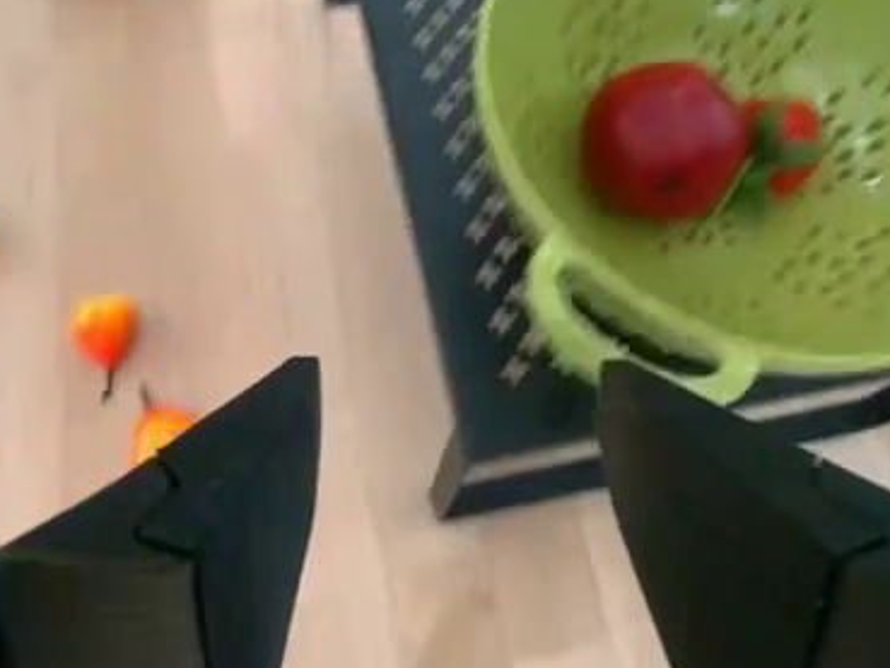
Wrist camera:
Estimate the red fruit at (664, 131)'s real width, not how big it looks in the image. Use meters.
0.047
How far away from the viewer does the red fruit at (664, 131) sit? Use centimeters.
22.2
